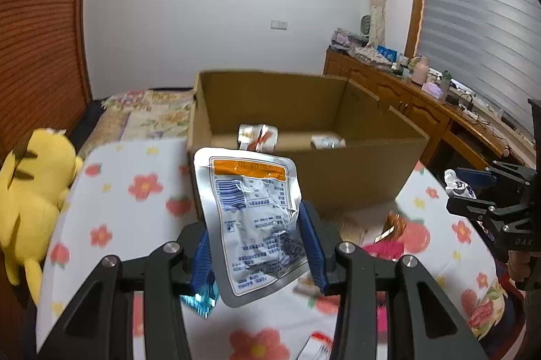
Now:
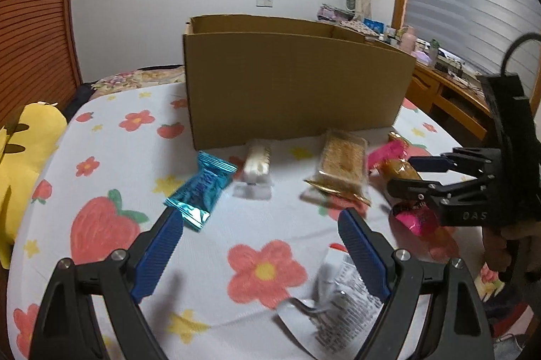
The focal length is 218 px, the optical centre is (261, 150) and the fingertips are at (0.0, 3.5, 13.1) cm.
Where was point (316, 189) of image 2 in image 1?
[309, 282]
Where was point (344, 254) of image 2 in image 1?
[321, 344]
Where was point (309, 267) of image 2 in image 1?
[292, 349]
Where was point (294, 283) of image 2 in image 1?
out of view
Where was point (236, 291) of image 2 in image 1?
out of view
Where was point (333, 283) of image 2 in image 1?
out of view
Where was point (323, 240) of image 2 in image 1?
[307, 329]
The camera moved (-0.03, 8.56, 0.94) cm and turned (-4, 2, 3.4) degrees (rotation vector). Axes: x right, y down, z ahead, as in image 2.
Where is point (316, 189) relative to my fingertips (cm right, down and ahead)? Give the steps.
Same point in image 1: (309, 282)
Lens distortion: too large to triangulate
Depth by eye ~ 19.8 cm
Right of the camera ~ 5.2 cm
Down from the camera ~ 3.7 cm
Offset = (right, down, depth) - fingertips = (5.2, 3.7, 19.8) - (0.0, 3.5, 13.1) = (5.2, 0.2, 6.7) cm
Would closing now pinch that exact spot? no
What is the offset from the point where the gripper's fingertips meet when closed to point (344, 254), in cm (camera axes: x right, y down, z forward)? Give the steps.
Same point in image 1: (321, 344)
Lens distortion: too large to triangulate
Depth by eye ~ 13.4 cm
Right of the camera ~ 5.9 cm
Down from the camera ~ 7.4 cm
Offset = (right, down, depth) - fingertips = (5.9, 7.4, 13.4) - (0.0, 3.5, 13.1) = (5.9, 3.9, 0.3) cm
Would closing now pinch that exact spot? no
